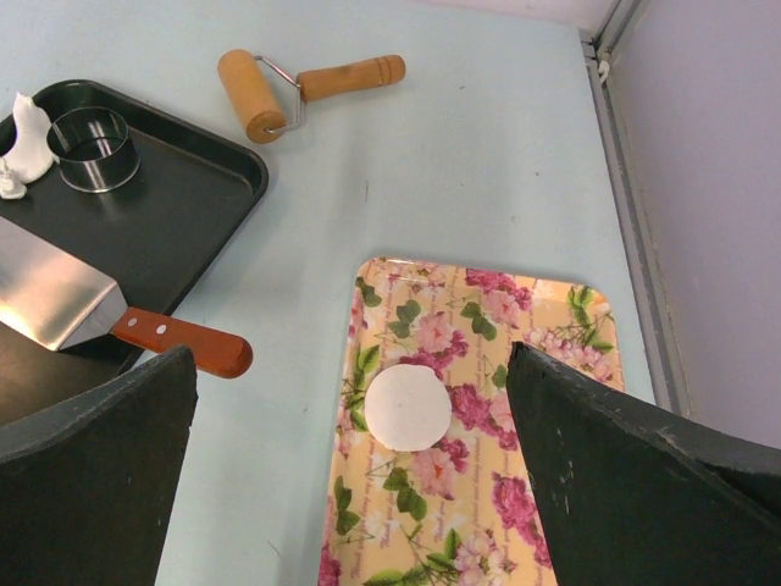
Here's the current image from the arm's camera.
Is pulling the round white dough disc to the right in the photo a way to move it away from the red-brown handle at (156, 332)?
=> yes
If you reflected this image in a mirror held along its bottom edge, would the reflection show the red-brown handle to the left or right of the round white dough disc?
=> left
